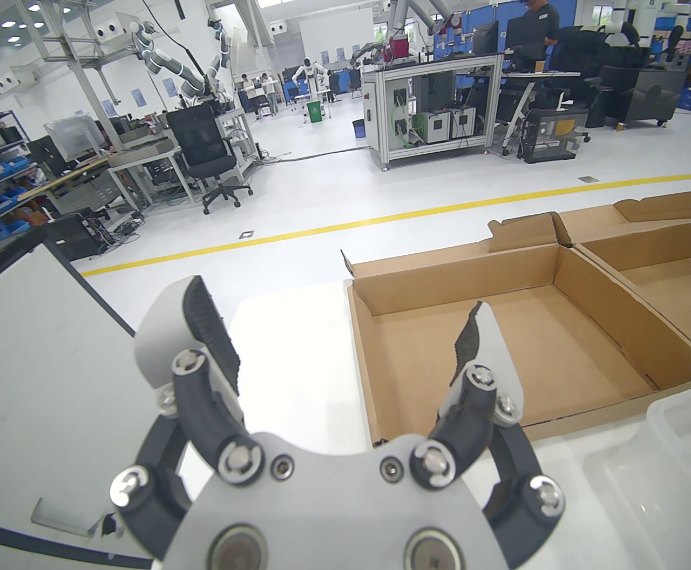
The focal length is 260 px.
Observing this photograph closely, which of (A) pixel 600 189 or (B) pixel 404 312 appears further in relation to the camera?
(A) pixel 600 189

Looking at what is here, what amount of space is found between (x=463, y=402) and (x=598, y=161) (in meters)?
3.539

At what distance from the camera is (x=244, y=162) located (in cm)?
350.2

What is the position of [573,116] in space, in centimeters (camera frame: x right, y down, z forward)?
(229.6, -166.8, 228.3)

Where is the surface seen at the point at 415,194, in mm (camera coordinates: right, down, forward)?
(724, -854, 2331)

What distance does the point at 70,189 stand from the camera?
271.3 cm

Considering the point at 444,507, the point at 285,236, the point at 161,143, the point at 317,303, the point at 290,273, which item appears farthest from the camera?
the point at 161,143

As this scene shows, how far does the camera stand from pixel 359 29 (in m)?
4.939

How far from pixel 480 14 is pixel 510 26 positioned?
59.9cm

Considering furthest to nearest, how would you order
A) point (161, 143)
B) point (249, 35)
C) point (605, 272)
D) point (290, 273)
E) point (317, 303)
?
1. point (249, 35)
2. point (161, 143)
3. point (290, 273)
4. point (317, 303)
5. point (605, 272)

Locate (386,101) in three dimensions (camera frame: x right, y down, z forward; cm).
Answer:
(49.6, -186.2, 250.1)

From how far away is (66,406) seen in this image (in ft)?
1.196

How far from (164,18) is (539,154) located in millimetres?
5258

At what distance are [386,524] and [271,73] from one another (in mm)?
7650

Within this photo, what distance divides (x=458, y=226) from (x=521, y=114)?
1.855m

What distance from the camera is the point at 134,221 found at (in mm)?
3137

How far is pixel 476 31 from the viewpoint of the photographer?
2.510 metres

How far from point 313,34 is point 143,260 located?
5943 mm

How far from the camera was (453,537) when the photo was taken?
4.7cm

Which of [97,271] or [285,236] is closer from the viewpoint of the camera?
[285,236]

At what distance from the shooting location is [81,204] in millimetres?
2753

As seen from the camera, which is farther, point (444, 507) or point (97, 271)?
point (97, 271)

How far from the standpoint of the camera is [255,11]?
4791 millimetres
